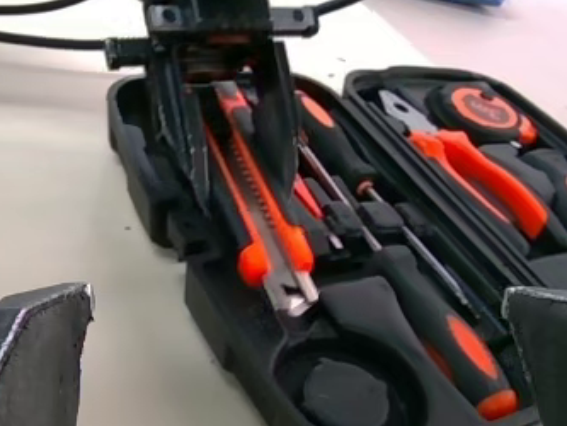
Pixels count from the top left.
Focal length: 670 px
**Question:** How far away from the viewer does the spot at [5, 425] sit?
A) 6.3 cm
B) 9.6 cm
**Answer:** A

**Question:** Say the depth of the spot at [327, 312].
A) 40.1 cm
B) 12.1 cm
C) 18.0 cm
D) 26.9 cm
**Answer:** D

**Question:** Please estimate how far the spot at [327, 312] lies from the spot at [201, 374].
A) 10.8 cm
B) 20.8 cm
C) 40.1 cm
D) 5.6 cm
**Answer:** D

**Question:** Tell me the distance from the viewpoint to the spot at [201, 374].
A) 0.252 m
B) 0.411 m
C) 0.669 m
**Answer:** A

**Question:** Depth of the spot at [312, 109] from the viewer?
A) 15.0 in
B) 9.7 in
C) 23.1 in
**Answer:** A

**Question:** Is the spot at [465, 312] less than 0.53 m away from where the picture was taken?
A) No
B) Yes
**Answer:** B

